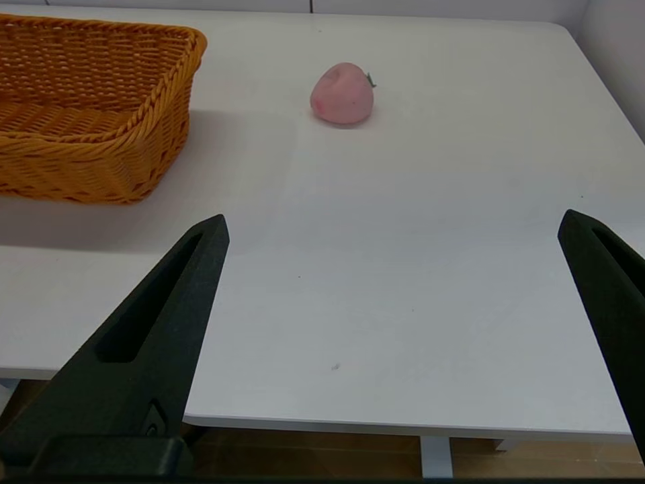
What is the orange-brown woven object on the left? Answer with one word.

Basket

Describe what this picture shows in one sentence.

Two dark gripper fingers reach over a white table that holds a pink, peach-like fruit and an orange-brown wicker basket.

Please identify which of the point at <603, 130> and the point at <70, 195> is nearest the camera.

the point at <70, 195>

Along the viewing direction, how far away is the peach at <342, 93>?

~0.400 m

